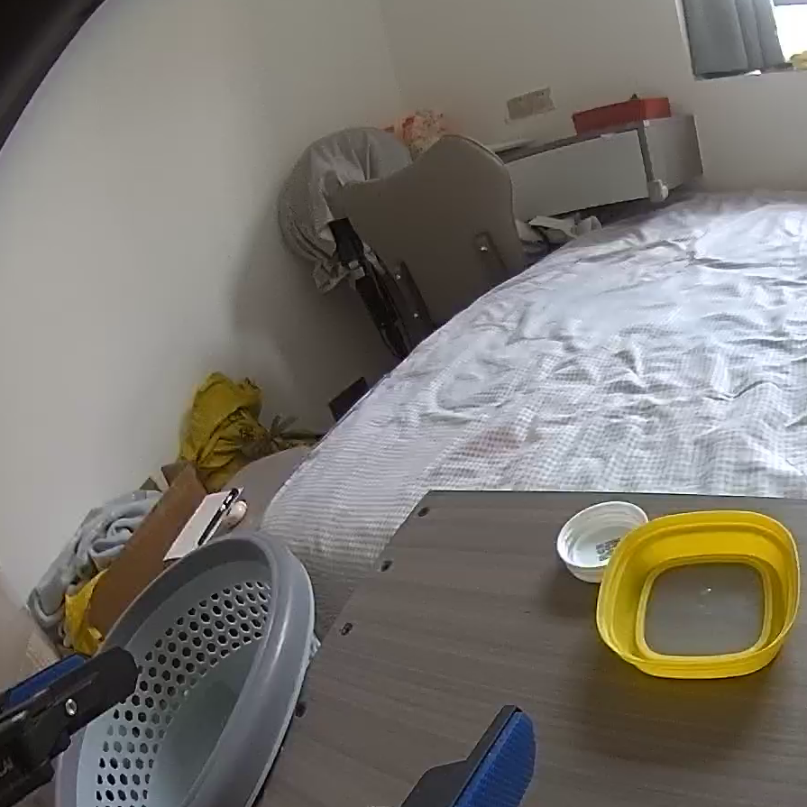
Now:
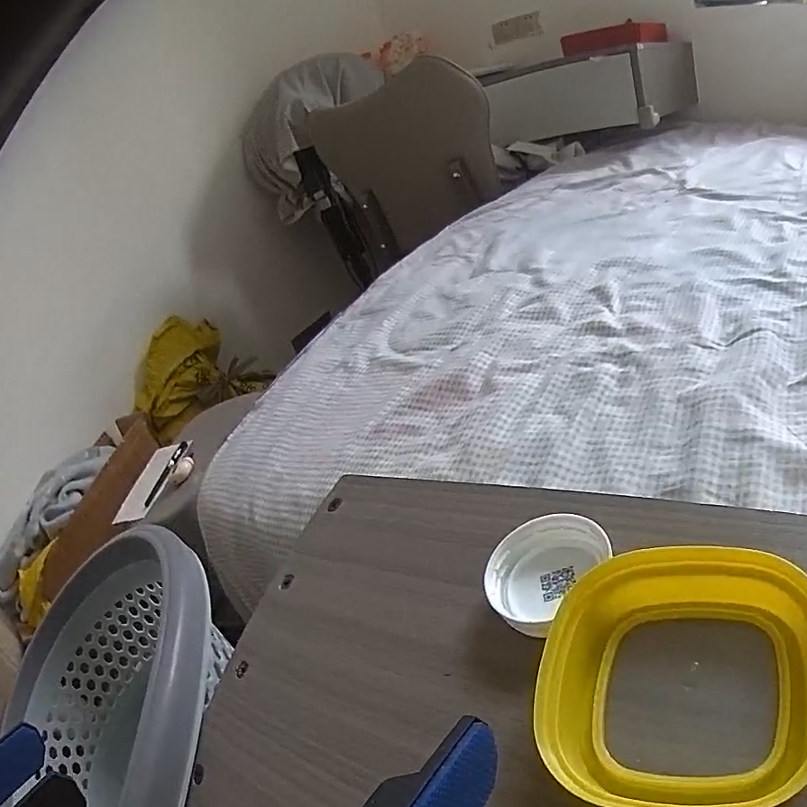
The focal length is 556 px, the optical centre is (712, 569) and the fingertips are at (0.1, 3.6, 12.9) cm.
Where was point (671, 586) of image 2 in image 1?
[689, 541]
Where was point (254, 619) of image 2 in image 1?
[355, 596]
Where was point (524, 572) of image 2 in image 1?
[584, 543]
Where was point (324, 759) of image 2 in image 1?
[426, 679]
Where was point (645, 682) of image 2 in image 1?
[672, 604]
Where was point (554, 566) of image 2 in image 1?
[607, 539]
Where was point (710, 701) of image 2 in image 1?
[717, 612]
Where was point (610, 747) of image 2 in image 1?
[649, 643]
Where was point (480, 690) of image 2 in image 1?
[553, 619]
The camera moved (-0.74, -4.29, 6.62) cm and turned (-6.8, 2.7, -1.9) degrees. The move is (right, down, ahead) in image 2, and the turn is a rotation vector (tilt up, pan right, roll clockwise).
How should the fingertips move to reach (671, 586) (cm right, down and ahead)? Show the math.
Match in image 1: (689, 541)
Lens distortion: small
Without the rotation = (689, 541) rotated by (6.8, -2.7, 1.9) degrees = (664, 473)
Shift in y = 473 − 586 = -113 px
Pixels from centre = 473 − 569 = -96 px
Depth = (focal length × move down − pixels from centre × move ahead) / shift = (556 × (-4.29) − (-96) × 6.62) / (-113) = (-2385.24 − (-635.52)) / (-113) = -1749.72 / (-113) = 15.5 cm
Right of the camera = (x − centre x) × depth / focal length = (671 − 712) × 15.5 / 556 = -1.1 cm
Down from the camera = (y − centre y) × depth / focal length = (586 − 569) × 15.5 / 556 = 0.5 cm
Offset = (right, down, depth) − fingertips = (-1.1, 0.5, 15.5) − (0.1, 3.6, 12.9) = (-1.2, -3.1, 2.6) cm
Between the fingers? no
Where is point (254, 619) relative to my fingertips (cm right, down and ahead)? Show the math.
Match in image 1: (355, 596)
Lens distortion: too large to triangulate
Depth ≈ 17.2 cm
Right of the camera ≈ -19.1 cm
Down from the camera ≈ 2.0 cm
Offset = (right, down, depth) − fingertips = (-19.1, 2.0, 17.2) − (0.1, 3.6, 12.9) = (-19.2, -1.6, 4.3) cm
Between the fingers? no
